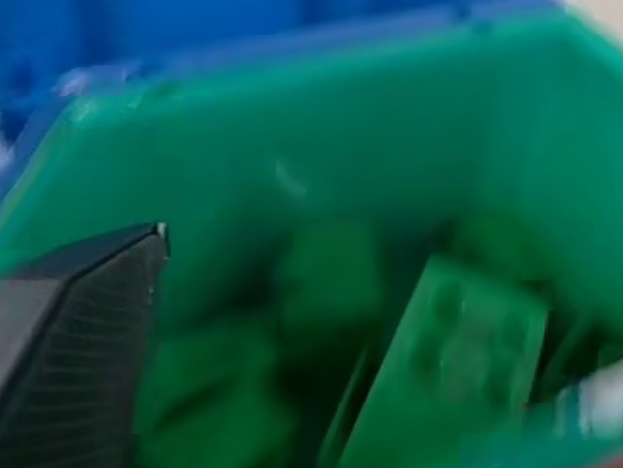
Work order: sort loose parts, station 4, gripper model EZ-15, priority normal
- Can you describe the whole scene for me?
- The view looks into a green container holding several green blocks, and the picture is quite blurry. A dark, ridged gripper finger reaches in from the left. There is something bright blue behind the container's rim.
- What is the distance between the camera and pixel <346, 77> in inches? Write numbers in words.
- seven inches
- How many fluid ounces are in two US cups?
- 16 fluid ounces.
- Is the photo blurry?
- Yes, quite blurry.
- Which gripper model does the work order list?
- The work order lists gripper model EZ-15.
- How far is the green block at pixel <449, 353> from me, looking through this camera in inches? Write numbers in words.
- seven inches
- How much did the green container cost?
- The photo doesn't show what the container cost, so I can't tell.
